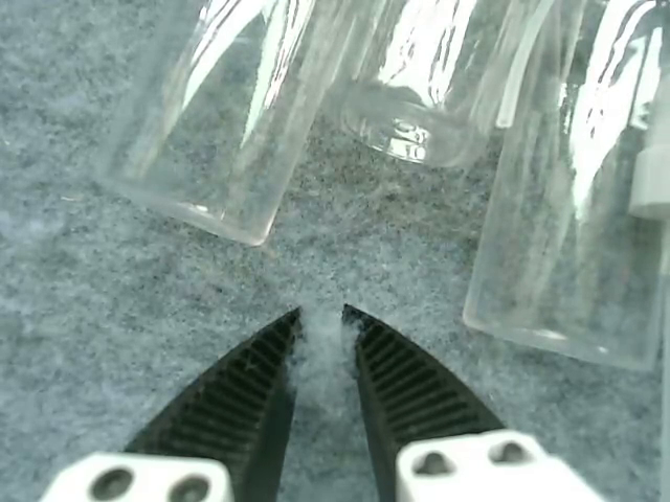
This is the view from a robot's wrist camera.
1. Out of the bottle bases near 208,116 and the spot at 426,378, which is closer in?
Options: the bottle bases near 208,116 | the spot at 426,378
the spot at 426,378
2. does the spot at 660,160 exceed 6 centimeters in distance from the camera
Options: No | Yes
Yes
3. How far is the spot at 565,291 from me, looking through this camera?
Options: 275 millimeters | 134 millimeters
134 millimeters
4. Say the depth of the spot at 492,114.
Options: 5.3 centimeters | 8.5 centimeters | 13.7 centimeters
13.7 centimeters
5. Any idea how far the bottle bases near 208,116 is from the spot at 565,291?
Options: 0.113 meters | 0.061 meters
0.113 meters
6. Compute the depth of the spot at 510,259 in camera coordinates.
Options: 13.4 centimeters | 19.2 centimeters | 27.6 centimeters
13.4 centimeters
